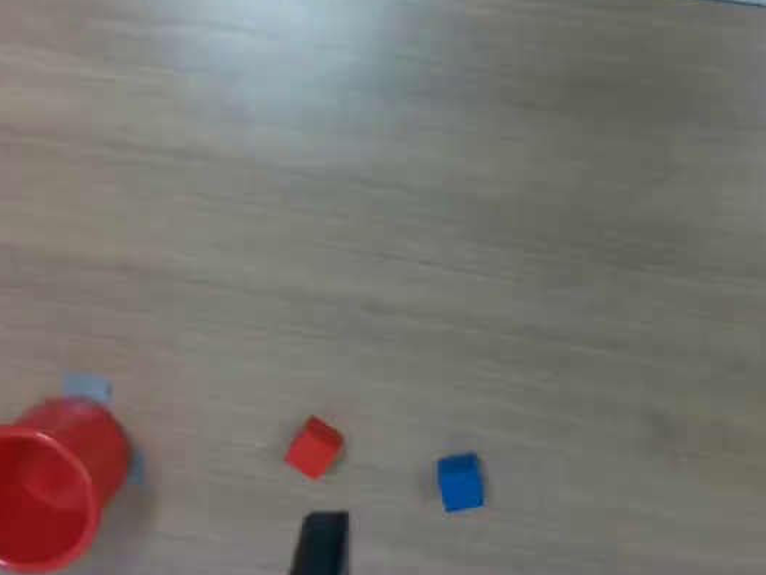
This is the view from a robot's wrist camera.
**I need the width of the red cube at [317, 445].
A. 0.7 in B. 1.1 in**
B

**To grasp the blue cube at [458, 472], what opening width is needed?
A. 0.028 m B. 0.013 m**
A

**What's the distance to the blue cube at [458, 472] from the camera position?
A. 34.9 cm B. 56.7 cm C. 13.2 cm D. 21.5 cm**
B

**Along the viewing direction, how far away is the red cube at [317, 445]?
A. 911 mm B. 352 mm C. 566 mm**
C

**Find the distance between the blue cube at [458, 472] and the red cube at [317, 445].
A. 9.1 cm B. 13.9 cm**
A

